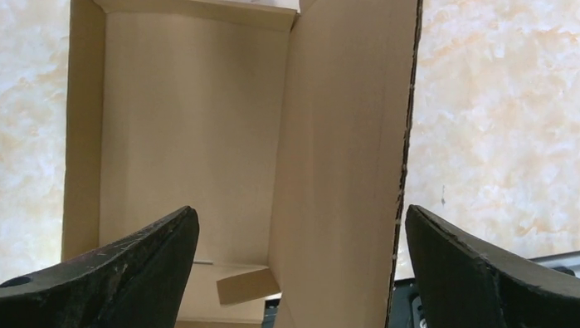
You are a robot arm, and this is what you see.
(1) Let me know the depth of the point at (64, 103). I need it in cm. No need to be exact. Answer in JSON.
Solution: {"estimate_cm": 37}
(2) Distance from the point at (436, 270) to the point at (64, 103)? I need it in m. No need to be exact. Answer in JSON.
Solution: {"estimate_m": 0.39}
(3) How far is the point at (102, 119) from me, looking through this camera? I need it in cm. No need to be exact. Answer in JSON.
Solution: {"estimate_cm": 37}
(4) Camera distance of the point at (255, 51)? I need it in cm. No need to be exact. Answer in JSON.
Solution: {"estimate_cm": 37}
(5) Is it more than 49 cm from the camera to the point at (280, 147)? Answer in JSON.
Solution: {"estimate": false}
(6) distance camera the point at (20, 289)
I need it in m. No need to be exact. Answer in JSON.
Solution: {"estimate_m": 0.07}
